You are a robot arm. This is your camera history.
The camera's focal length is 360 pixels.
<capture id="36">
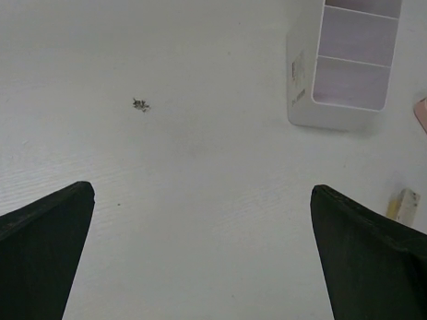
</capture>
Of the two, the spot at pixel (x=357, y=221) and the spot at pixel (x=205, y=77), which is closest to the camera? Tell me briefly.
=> The spot at pixel (x=357, y=221) is closest.
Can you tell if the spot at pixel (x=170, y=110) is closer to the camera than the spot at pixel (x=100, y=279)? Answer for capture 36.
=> No
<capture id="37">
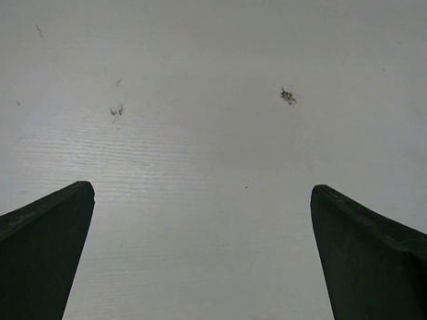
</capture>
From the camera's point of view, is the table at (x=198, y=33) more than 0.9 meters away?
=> No
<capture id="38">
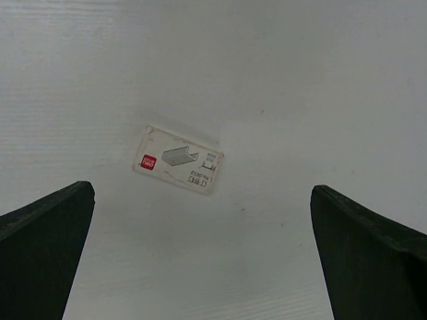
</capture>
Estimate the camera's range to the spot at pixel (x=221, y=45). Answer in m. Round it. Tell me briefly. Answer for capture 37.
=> The depth is 0.43 meters.
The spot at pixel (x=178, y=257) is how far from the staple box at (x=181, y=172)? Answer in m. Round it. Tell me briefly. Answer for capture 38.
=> About 0.07 meters, straight-line.
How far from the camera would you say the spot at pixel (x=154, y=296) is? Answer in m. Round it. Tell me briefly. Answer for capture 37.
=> 0.35 meters.
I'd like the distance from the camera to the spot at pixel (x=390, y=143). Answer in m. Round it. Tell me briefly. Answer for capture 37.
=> Depth: 0.43 meters.
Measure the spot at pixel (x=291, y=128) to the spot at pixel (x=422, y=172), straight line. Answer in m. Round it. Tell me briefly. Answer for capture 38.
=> Around 0.13 meters.
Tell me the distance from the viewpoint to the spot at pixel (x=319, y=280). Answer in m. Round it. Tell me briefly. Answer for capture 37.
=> It's roughly 0.38 meters from the lens.
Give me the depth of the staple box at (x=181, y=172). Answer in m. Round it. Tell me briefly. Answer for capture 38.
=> It's roughly 0.23 meters from the lens.
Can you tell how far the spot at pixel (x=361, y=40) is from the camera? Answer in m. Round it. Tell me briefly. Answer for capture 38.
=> I'd estimate 0.27 meters.
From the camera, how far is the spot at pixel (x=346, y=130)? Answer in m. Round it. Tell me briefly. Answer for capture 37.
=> Roughly 0.43 meters from the viewpoint.
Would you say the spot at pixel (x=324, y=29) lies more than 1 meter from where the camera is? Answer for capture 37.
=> No
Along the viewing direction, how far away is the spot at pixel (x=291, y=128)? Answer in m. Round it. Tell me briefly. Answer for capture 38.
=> Maybe 0.26 meters.
